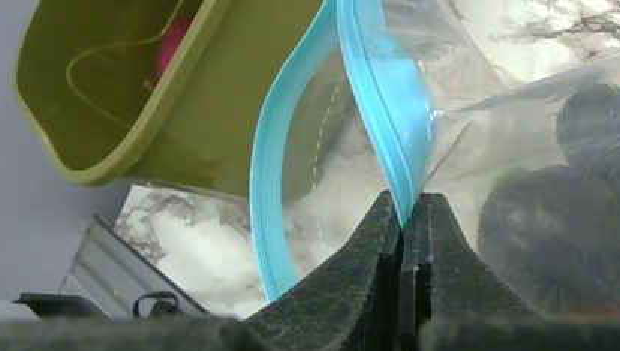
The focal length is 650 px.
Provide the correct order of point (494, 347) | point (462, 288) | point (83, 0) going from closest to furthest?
point (494, 347) < point (462, 288) < point (83, 0)

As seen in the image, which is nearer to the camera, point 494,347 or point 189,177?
point 494,347

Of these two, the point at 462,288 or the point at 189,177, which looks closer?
the point at 462,288

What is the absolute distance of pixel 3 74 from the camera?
0.703 m

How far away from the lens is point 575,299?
0.250 meters

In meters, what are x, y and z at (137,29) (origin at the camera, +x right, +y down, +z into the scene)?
(-0.159, -0.139, 0.648)

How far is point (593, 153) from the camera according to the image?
0.265 meters

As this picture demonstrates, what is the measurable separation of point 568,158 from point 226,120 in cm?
23.9

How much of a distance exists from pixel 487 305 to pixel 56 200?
2.456 feet

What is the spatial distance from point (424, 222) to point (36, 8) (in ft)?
1.840

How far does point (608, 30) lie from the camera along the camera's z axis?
37.3 centimetres

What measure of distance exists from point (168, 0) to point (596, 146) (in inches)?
19.30

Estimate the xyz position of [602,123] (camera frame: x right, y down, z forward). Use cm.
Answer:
(13.0, -2.2, 27.0)

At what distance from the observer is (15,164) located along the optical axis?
73.6cm

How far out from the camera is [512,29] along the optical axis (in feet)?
1.408

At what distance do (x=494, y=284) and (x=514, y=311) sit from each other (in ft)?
0.034

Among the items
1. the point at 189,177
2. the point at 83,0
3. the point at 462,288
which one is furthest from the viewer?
the point at 83,0

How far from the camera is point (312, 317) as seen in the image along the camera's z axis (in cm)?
8.2

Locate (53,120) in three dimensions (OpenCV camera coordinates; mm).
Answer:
(-192, -43, 542)

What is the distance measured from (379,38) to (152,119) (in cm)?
28.3

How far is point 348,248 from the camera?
0.108 meters

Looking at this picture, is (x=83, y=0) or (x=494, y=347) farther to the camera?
(x=83, y=0)

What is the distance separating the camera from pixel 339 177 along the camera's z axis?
1.685ft
